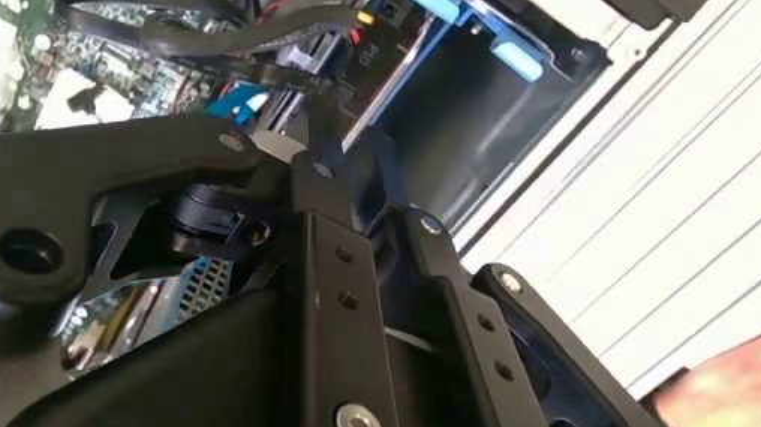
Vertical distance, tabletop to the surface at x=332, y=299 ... 10 in
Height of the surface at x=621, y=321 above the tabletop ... 0 in
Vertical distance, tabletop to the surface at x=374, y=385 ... 11 in
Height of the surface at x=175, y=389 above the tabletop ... 11 in
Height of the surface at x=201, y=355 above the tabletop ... 11 in
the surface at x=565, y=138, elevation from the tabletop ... 6 in
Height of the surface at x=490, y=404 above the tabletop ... 11 in
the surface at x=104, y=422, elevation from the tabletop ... 11 in
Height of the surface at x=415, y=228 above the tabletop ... 9 in
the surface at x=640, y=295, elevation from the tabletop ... 0 in
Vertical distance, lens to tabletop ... 13 in
